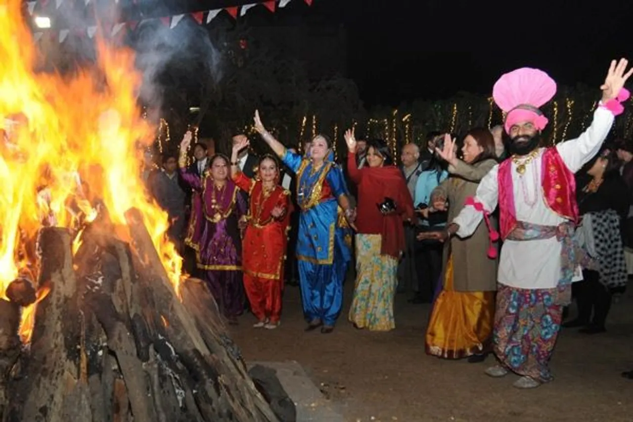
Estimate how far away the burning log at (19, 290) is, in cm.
382.6
